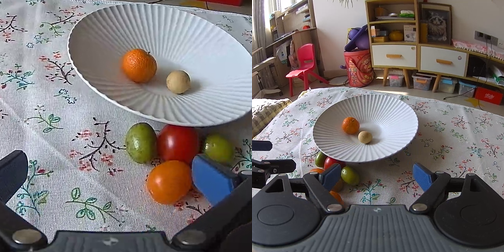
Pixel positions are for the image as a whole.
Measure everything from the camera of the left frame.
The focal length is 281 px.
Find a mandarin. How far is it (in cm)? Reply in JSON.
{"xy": [139, 65], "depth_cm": 26.9}
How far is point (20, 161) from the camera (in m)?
0.126
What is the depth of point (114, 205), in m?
0.191
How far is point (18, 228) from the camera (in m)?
0.064
